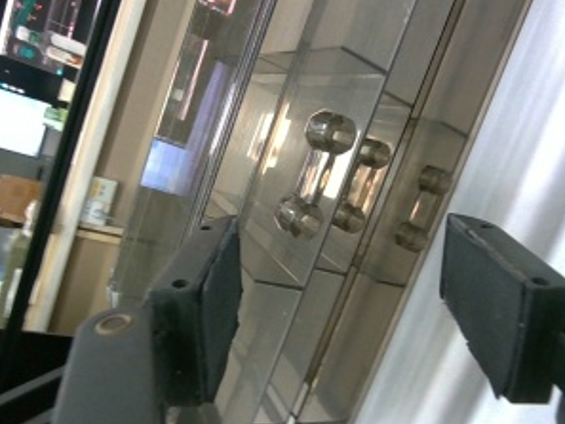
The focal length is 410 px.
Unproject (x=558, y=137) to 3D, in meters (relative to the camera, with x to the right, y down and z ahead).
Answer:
(0.102, -0.028, 0.146)

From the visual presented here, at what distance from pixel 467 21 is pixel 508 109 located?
4.1 centimetres

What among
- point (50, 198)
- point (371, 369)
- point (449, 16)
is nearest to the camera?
point (449, 16)

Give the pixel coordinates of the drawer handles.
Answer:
(316, 175)

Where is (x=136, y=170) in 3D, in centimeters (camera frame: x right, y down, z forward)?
(-48.3, -13.8, 140.5)

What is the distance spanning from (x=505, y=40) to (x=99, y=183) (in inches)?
54.20

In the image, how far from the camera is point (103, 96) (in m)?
1.342

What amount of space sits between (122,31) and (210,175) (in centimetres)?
141.9

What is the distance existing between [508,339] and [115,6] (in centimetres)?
106.3

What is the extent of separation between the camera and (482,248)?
0.269 feet

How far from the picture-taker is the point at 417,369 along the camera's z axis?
0.572 feet

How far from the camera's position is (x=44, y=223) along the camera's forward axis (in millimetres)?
929

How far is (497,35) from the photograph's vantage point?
0.526 ft

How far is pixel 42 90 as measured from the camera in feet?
4.932

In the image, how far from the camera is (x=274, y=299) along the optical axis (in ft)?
0.464

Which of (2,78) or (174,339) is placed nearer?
(174,339)

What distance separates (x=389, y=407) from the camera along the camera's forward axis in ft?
0.595

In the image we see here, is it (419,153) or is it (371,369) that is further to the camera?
(371,369)
